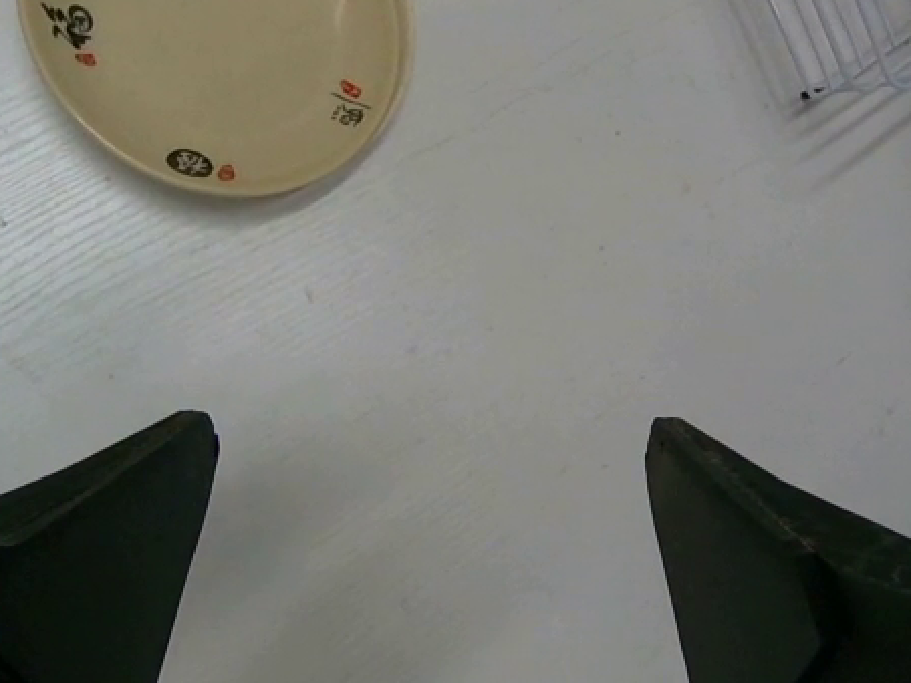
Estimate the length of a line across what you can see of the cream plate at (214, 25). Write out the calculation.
Physical size ≈ 16.0 cm
Opposite edges: (23, 25), (410, 25)
Size in the image = 410 − 23 = 387 px
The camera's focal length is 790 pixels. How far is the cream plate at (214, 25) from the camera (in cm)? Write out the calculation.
Distance = focal length × physical size ÷ size in the image = 790 × 16.0 ÷ 387 = 32.7 cm
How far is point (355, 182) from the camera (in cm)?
36.7
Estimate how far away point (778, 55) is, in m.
0.462
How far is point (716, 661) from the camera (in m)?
0.110
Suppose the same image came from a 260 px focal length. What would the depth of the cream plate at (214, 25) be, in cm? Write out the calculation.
Distance = focal length × physical size ÷ size in the image = 260 × 16.0 ÷ 387 = 10.7 cm
